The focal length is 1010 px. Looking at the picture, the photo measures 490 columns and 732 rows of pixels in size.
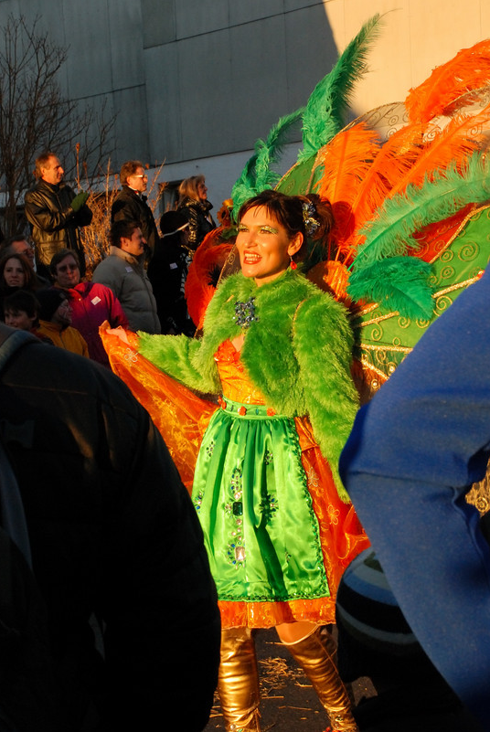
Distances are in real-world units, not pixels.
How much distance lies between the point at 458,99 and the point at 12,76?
39.6 ft

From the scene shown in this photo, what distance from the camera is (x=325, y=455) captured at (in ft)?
11.8

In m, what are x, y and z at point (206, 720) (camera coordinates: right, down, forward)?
(-0.07, 0.61, 1.73)

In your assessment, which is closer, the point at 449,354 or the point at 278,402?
the point at 449,354

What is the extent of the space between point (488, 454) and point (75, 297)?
5.38m

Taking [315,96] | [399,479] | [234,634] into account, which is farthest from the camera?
[315,96]

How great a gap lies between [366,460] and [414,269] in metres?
2.69

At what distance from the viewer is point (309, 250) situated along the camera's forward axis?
4.10 metres

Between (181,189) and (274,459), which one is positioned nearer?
(274,459)

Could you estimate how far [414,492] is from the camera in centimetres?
104

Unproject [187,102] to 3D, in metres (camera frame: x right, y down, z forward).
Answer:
(-0.91, -4.22, 16.27)

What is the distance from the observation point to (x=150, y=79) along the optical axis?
16.8 m

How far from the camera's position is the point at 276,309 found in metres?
3.79

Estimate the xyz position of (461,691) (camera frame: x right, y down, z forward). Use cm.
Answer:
(22, 33, 104)

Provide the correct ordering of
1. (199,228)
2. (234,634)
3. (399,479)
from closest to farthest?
(399,479) → (234,634) → (199,228)

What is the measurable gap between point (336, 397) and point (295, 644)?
2.91ft

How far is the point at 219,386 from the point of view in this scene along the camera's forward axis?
402 cm

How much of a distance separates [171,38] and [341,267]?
13.3m

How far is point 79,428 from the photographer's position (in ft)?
4.96

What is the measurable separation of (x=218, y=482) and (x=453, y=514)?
8.90 ft

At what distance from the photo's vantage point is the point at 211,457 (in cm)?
377

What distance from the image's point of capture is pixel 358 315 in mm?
3910

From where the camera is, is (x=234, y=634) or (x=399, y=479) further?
(x=234, y=634)
